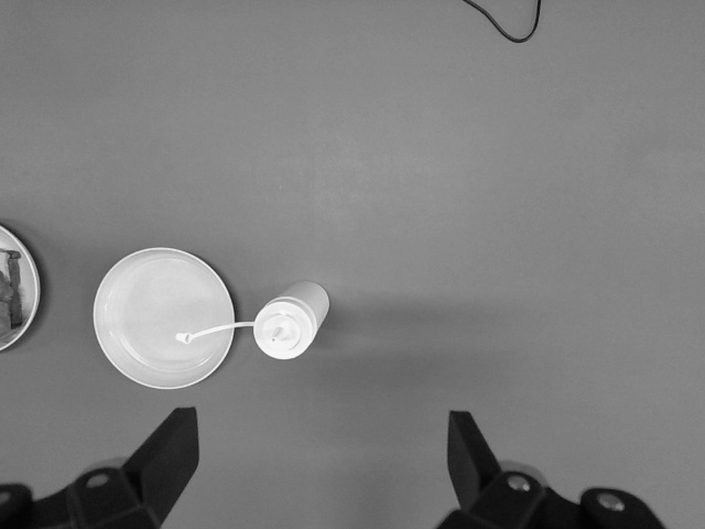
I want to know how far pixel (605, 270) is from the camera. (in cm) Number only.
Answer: 58.6
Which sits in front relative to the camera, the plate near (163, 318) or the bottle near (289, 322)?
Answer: bottle
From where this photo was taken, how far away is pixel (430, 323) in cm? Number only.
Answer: 59.9
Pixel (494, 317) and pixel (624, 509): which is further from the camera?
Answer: pixel (494, 317)
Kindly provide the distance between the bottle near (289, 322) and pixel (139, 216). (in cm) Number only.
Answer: 31.8
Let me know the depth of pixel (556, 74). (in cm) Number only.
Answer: 56.5
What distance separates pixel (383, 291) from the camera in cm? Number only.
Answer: 59.7
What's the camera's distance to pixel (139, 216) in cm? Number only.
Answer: 59.8
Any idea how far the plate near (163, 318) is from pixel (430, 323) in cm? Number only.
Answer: 37.7
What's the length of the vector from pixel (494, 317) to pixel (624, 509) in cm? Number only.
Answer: 52.1
